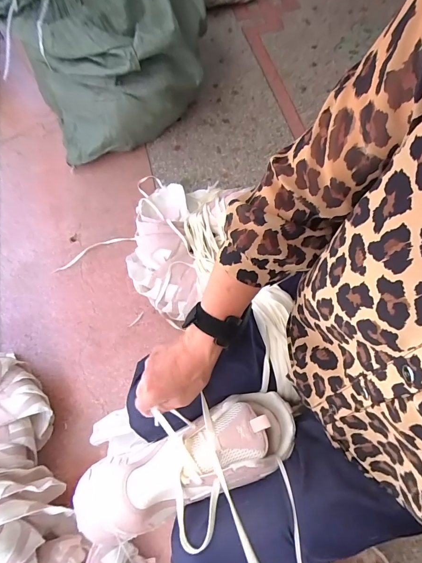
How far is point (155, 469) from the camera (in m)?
0.367
